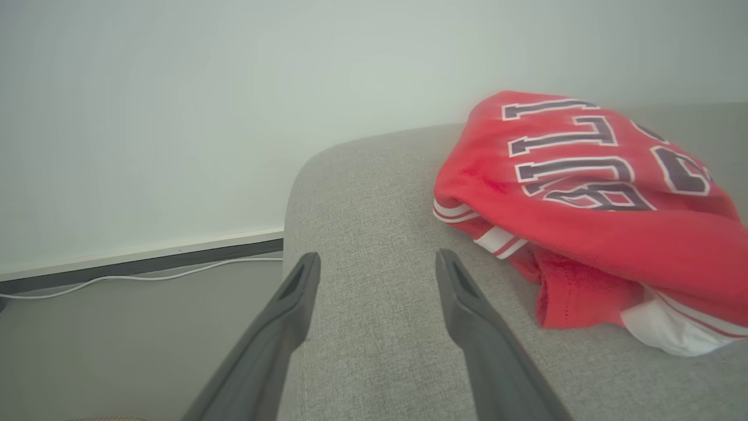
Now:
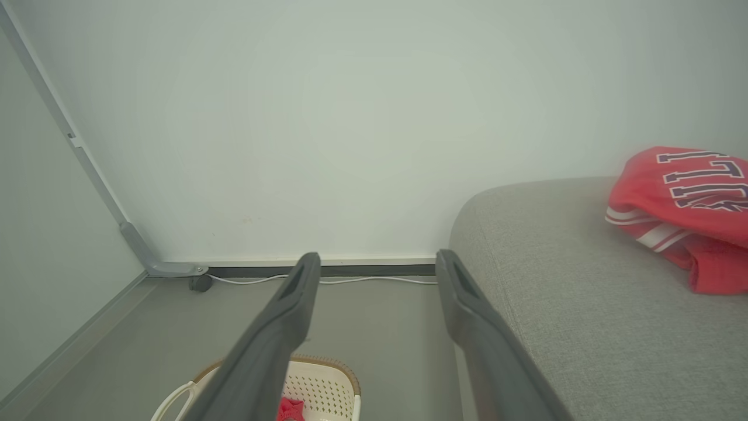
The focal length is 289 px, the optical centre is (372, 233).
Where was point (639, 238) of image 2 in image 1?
[477, 240]
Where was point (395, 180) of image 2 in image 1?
[218, 138]
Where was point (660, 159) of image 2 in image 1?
[506, 113]
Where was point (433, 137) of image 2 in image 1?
[253, 74]
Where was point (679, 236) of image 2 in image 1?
[520, 242]
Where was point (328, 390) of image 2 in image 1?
out of view
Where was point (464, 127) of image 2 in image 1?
[293, 58]
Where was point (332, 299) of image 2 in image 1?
[174, 300]
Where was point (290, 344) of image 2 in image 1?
on the gripper
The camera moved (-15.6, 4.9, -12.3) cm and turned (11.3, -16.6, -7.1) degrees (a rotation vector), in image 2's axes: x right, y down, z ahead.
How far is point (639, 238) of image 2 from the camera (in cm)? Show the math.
Match in image 1: (477, 240)
Lens distortion: too large to triangulate
Depth by eye: about 29.1 cm
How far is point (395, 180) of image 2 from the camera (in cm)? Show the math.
Match in image 1: (218, 138)
Lens distortion: small
With the camera's turn undone = (218, 138) rotated by (-11.3, 16.6, 7.1) degrees = (325, 193)
Shift in x = 325 - 395 = -70 px
Pixels from centre = 325 - 372 = -47 px
Depth = (focal length * move right - pixels from centre * move ahead) / shift = (289 * (-15.6) - (-47) * (-12.3)) / (-70) = (-4508.4 - 578.1) / (-70) = -5086.5 / (-70) = 72.7 cm
